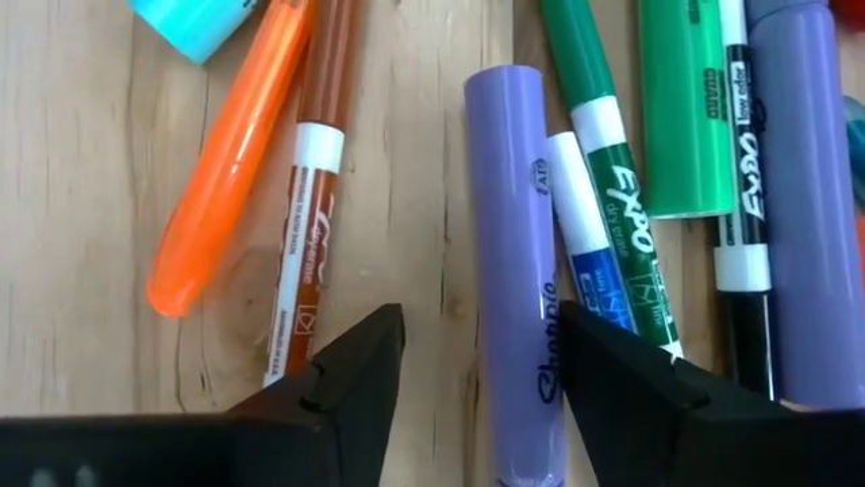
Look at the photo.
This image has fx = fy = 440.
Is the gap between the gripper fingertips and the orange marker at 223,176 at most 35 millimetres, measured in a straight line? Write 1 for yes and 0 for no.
0

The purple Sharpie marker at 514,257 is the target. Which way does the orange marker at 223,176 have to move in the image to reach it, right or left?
right

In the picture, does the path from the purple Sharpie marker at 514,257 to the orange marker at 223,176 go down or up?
up

